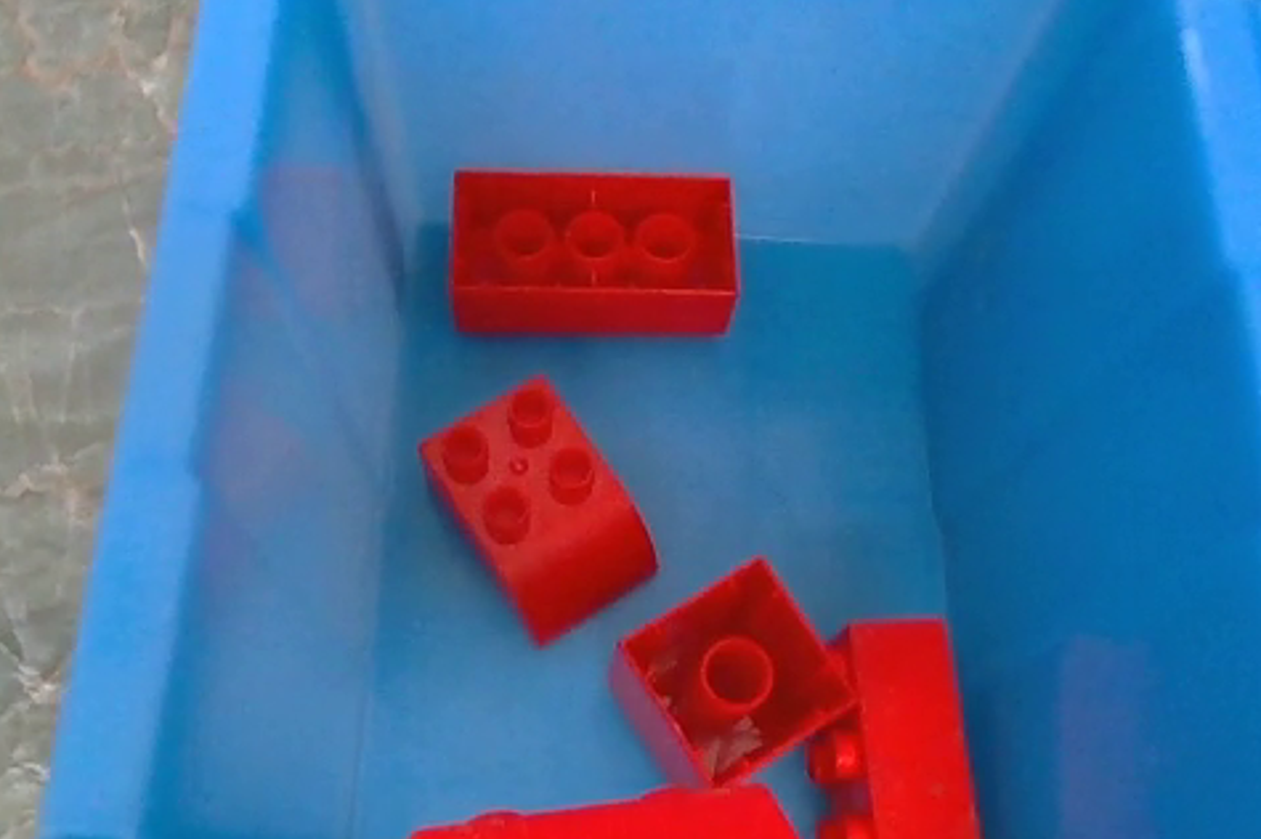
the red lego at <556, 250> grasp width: 3.6 centimeters
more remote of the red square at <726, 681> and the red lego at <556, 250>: The red lego
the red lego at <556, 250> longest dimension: 6.4 centimeters
